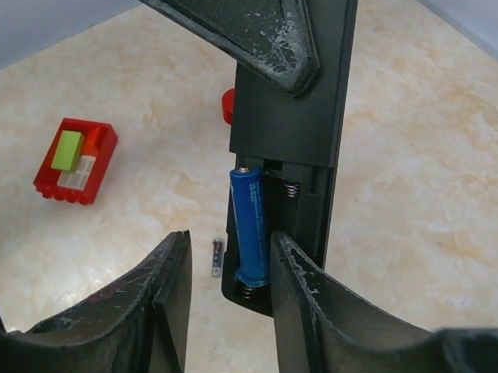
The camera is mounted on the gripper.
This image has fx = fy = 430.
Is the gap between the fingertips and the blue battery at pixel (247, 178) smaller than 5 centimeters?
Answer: Yes.
